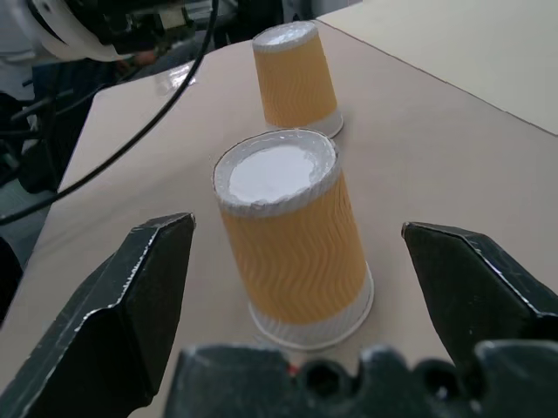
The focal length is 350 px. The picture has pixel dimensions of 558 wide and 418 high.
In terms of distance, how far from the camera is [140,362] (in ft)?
0.208

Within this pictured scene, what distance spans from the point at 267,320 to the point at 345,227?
0.202 feet

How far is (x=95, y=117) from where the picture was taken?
47.5cm

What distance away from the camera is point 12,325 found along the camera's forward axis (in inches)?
8.71

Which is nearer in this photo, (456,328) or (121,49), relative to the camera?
(456,328)

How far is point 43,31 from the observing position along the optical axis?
18.5cm

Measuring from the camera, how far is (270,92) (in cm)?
28.1

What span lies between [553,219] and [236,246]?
17.7 cm

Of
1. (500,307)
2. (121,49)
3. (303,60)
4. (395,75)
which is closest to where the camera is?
(500,307)

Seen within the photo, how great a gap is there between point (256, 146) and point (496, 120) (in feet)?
0.714

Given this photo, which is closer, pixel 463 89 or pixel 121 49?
pixel 121 49

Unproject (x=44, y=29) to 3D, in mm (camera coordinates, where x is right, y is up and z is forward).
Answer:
(-124, 97, 184)

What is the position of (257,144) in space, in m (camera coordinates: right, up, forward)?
(-0.008, 0.030, 0.161)

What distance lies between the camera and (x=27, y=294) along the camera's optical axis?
0.786ft

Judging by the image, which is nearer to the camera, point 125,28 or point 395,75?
point 125,28

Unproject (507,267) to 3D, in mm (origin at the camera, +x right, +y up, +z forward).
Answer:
(46, -12, 67)

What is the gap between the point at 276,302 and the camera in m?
0.156

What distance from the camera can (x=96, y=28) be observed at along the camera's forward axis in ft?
0.578

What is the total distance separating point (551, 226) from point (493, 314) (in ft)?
0.538

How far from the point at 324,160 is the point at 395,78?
27.4 centimetres

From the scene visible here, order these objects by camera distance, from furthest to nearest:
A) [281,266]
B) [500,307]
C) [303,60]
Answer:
[303,60] → [281,266] → [500,307]

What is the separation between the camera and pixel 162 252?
0.243ft
